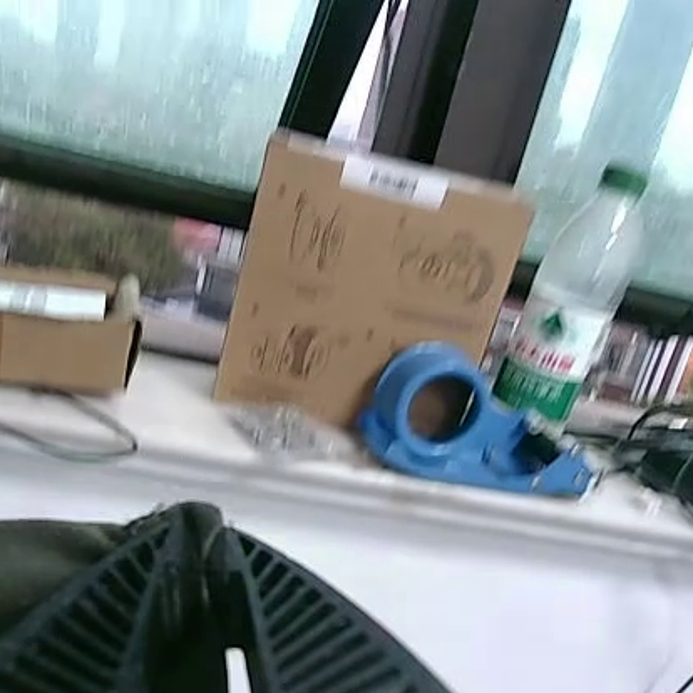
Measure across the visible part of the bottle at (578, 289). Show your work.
True size ≈ 17.9 cm
Edge pixels: (529, 410), (627, 170)
Apparent size = √((627 - 529)² + (410 - 170)²) = 259 px
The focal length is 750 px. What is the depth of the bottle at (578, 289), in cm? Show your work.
Distance from the camera = focal length × true size / apparent size = 750 × 17.9 / 259 = 51.8 cm
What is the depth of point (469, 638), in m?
0.597
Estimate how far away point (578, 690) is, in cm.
63.0
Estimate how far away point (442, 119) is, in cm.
55.7
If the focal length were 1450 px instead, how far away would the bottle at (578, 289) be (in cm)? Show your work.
Distance from the camera = focal length × true size / apparent size = 1450 × 17.9 / 259 = 100.2 cm
